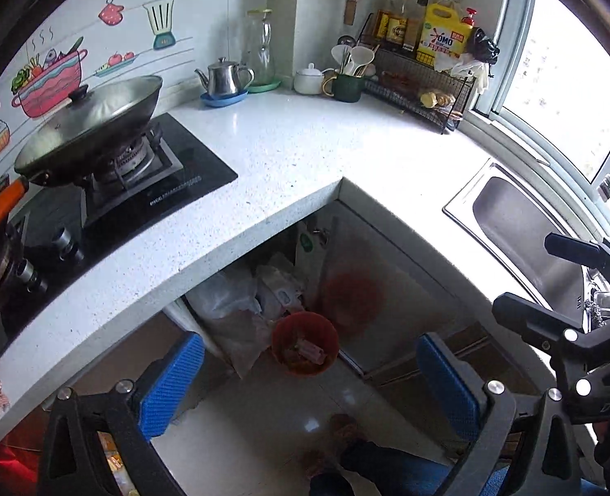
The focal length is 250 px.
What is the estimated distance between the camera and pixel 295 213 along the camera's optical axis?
370 millimetres

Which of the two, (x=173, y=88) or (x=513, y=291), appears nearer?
(x=513, y=291)

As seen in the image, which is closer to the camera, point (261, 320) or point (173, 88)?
point (173, 88)

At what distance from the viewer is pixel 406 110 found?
62.2cm

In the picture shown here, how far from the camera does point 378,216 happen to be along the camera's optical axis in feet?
1.237

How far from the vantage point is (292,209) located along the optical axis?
0.358 metres

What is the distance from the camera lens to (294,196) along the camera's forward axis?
35.7 centimetres

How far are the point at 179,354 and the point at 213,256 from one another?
23.2 centimetres

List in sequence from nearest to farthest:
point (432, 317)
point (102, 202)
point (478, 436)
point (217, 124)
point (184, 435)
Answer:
point (478, 436) < point (102, 202) < point (432, 317) < point (217, 124) < point (184, 435)

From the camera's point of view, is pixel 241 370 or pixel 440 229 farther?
pixel 241 370

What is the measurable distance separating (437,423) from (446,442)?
18.1 centimetres

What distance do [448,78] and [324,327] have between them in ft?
3.030

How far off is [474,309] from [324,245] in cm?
34.8

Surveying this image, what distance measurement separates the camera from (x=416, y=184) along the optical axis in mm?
403

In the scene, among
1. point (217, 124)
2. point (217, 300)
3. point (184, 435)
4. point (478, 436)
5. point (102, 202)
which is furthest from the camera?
point (184, 435)

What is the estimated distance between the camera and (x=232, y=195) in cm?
35.0

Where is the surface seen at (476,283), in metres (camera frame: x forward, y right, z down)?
(0.288, 0.240, 0.047)

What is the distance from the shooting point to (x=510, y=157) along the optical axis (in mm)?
529

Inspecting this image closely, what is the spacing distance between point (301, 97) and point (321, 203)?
0.410 metres

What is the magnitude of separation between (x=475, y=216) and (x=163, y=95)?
2.668ft

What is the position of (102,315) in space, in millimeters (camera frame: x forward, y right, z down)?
(227, -253, 80)

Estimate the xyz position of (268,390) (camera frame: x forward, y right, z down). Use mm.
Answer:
(843, -142, 542)

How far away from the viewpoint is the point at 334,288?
2.163 feet
